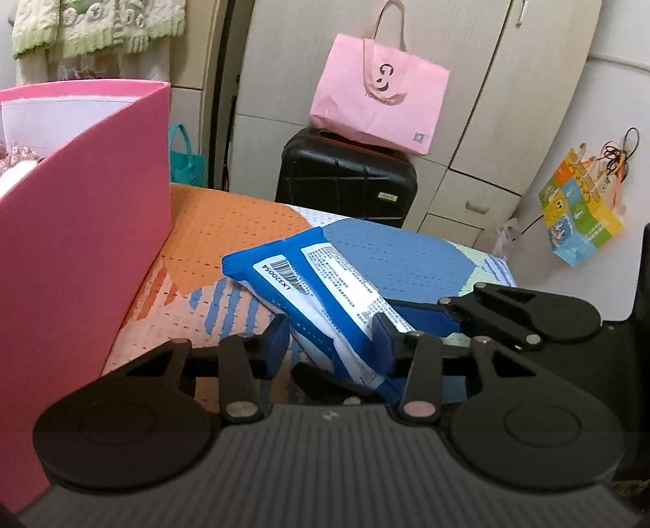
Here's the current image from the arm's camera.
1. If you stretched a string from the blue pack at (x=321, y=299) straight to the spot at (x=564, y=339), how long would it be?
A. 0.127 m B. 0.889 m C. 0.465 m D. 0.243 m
A
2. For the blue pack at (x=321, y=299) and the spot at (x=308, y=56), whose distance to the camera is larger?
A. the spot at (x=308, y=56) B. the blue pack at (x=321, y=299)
A
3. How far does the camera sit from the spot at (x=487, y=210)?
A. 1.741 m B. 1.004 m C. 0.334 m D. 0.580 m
B
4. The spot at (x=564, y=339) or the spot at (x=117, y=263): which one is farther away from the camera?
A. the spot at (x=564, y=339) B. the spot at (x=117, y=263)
B
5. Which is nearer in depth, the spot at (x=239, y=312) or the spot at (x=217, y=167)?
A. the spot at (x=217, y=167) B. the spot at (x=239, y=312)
B
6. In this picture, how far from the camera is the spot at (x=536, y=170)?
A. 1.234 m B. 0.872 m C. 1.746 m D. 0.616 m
B
